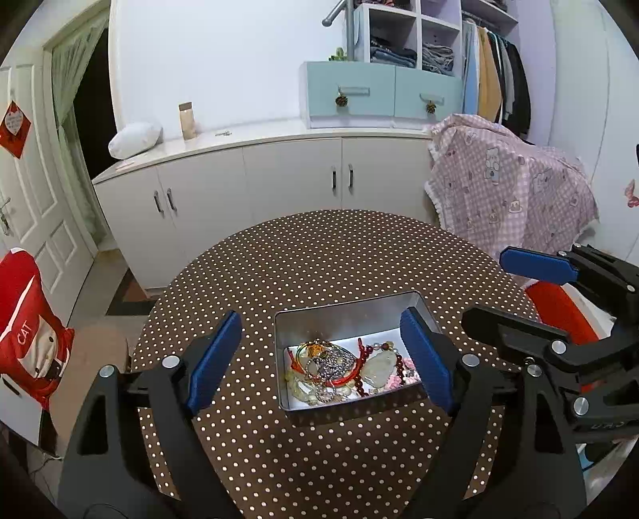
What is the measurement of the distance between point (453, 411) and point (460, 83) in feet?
4.194

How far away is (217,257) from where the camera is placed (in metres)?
0.382

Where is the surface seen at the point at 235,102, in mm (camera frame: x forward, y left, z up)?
(1093, 455, 764)

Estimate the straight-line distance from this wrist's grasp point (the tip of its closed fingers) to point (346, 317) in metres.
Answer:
0.111

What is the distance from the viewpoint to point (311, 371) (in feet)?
0.718

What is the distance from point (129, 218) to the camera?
883mm

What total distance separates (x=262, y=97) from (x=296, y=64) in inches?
10.03

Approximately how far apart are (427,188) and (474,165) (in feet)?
0.891

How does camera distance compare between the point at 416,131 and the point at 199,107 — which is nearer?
the point at 416,131

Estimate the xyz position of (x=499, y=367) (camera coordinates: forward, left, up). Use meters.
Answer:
(0.205, -0.206, -0.140)

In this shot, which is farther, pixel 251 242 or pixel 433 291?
pixel 251 242

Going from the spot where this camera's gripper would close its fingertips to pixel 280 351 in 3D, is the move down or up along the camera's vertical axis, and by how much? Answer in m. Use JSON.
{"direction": "down", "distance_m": 0.066}

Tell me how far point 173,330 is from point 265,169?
75.0 centimetres

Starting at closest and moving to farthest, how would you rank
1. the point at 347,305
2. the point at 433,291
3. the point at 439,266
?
the point at 347,305, the point at 433,291, the point at 439,266

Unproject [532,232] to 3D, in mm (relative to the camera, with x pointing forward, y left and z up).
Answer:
(661, -780, 54)

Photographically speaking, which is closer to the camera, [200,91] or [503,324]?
[503,324]

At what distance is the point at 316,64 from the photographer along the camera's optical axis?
75.8 cm

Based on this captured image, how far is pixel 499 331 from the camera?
0.080 metres

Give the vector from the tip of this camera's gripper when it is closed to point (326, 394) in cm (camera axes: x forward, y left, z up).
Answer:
(7.3, -0.5, -10.5)

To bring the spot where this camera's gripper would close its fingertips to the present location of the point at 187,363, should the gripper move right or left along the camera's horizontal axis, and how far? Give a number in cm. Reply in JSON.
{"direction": "left", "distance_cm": 4.9}

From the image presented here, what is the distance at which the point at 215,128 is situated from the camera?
115.6cm

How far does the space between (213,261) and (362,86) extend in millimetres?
882

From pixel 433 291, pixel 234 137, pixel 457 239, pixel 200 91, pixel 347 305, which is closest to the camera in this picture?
pixel 347 305

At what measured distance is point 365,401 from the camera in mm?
152

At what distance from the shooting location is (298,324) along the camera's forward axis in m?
0.226

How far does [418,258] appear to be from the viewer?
0.370 meters

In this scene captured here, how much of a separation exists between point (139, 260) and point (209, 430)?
1.198m
